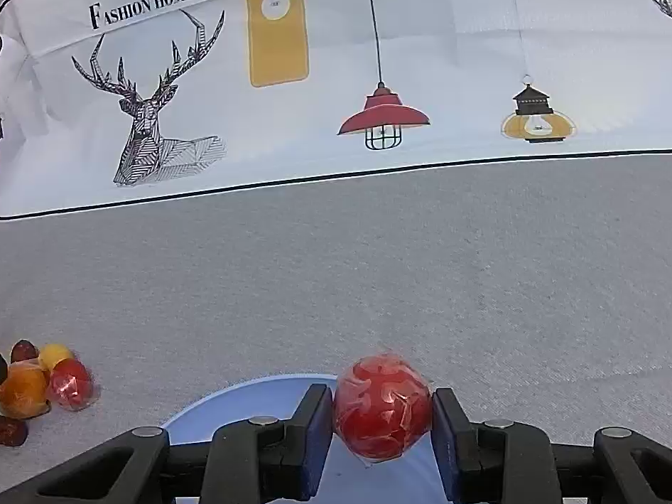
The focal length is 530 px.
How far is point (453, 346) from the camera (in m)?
0.30
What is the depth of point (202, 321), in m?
0.35
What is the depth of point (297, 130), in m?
0.48
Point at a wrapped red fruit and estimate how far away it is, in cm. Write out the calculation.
Pixel: (382, 417)
Endpoints: (342, 441), (417, 373)
Size in the image = sqrt((417 - 342)^2 + (441 - 373)^2) = 101 px
Physical size: about 2.8 cm
Distance from the camera = focal length * physical size / size in the image = 530 * 2.8 / 101 = 14.7 cm
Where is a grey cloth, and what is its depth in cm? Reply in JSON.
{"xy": [601, 281], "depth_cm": 32.0}
